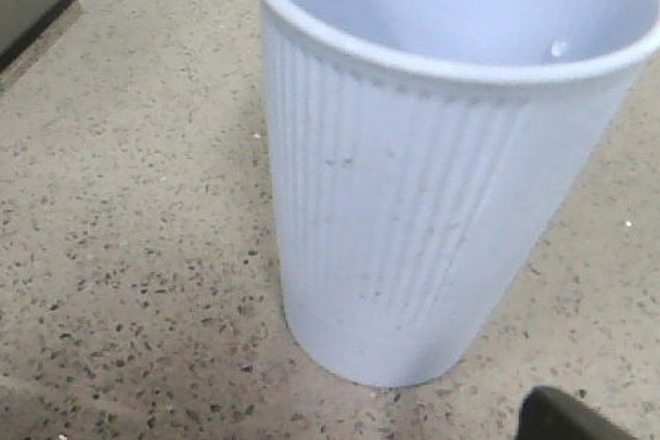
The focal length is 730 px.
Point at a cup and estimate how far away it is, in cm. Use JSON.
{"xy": [457, 46], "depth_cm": 18.4}
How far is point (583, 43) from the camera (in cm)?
15.6
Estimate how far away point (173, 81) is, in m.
0.312
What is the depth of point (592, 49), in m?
0.153
